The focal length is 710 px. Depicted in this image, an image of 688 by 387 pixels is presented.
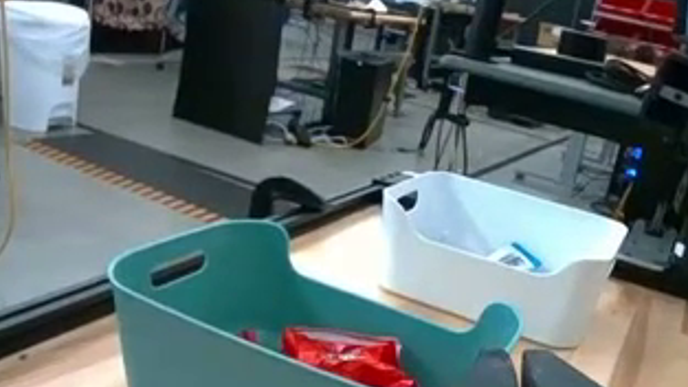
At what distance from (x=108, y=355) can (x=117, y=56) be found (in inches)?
236.48

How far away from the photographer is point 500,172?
4.298 meters

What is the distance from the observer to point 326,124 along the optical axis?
4956 millimetres

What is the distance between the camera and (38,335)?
45.2 centimetres

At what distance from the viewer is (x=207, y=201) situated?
3414 millimetres

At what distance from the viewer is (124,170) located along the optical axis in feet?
11.996

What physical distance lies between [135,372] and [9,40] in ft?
12.841

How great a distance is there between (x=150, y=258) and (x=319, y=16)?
4.680 meters

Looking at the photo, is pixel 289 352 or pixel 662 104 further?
pixel 662 104

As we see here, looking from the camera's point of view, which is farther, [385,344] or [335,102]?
[335,102]

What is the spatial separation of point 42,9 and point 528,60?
3265mm

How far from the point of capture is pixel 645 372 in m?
0.514

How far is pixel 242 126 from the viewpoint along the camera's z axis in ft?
14.964

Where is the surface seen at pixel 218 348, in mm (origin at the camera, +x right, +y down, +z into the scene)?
(-56, 71, 333)

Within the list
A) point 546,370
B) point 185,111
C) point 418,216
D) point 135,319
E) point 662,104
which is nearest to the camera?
point 546,370

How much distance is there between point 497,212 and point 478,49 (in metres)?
0.579

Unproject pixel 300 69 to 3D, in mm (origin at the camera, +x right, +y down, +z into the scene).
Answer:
(-292, -889, 5367)

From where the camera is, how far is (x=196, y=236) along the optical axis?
1.473 ft

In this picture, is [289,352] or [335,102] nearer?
[289,352]

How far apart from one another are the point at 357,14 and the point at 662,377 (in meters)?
4.615

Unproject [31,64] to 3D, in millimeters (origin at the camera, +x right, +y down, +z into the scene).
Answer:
(-1545, -635, 3926)

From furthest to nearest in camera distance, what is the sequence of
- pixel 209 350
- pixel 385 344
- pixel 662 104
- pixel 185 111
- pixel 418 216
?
pixel 185 111
pixel 418 216
pixel 662 104
pixel 385 344
pixel 209 350

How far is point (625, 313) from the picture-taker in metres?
0.626
